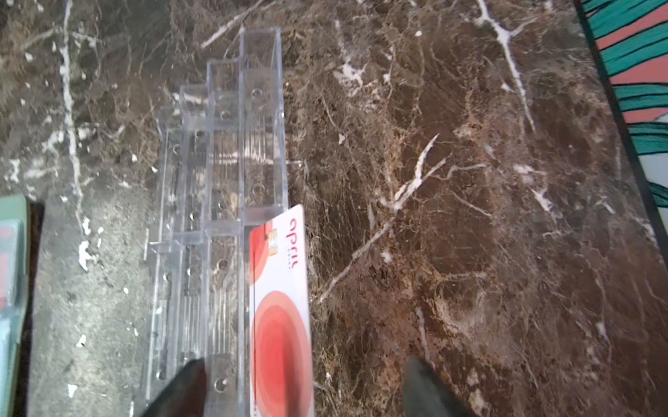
Question: Is the surface at 356,377 more in the foreground than the surface at 272,374?
Answer: nope

Question: Is the surface at 345,113 more in the foreground than the surface at 358,401?
Answer: nope

Question: Q: distance between the surface at 60,65 and the surface at 272,374? Round it.
Answer: Roughly 12 inches.

